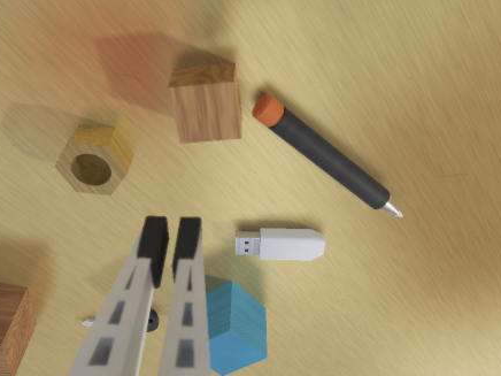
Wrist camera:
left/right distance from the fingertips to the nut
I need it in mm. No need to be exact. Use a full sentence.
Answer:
The left/right displacement of the nut relative to the tool tip is 46 mm left.
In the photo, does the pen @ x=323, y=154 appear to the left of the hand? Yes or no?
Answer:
no
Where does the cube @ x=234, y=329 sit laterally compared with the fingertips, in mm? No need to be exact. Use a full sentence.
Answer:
Measured sideways from the fingers, the position of the cube @ x=234, y=329 is 15 mm right.
